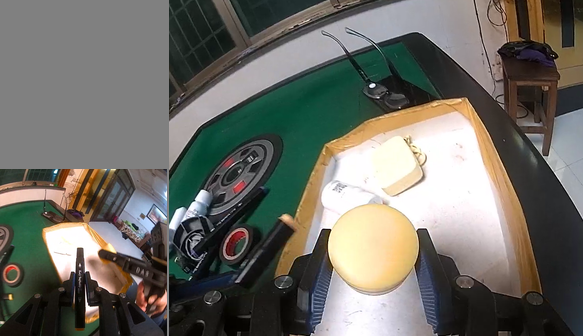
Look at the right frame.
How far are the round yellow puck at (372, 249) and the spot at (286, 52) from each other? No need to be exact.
1423 mm
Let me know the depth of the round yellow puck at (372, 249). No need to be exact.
97 mm
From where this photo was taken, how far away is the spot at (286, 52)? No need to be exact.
1226 mm
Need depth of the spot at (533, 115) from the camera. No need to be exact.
1260 mm
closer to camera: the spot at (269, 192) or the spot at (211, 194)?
the spot at (269, 192)
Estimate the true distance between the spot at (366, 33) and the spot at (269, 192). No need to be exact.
1196 mm
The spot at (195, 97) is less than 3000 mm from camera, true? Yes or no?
yes
